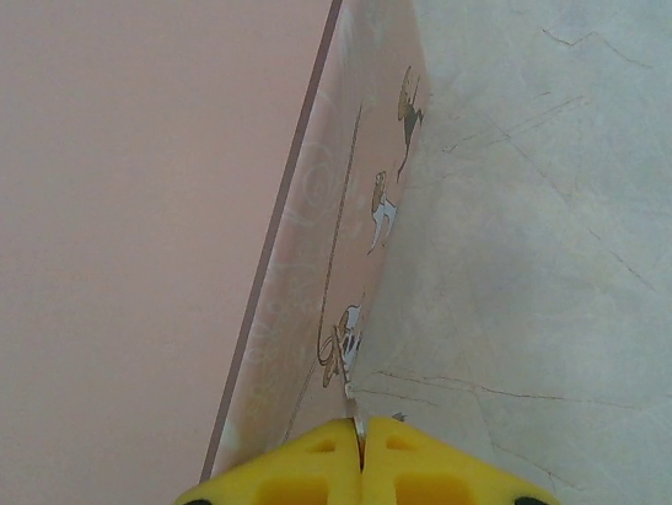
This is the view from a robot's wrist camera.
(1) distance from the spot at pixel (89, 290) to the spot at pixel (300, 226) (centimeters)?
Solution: 4.1
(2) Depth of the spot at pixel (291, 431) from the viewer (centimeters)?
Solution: 9.0
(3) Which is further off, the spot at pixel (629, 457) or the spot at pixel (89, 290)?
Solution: spot at pixel (629, 457)
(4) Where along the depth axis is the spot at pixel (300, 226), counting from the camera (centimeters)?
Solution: 7.4
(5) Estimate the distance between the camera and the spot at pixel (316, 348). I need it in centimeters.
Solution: 9.4
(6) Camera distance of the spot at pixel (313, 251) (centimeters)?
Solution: 8.1
